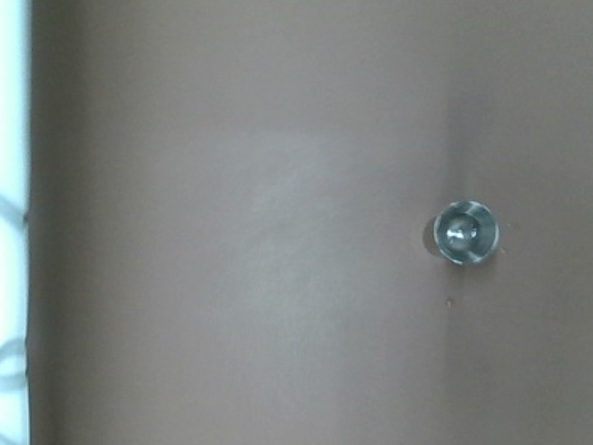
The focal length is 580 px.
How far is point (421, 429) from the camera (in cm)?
56.7
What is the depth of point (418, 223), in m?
0.556
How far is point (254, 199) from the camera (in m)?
0.575
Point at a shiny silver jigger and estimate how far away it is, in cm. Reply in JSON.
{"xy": [466, 227], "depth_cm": 54.7}
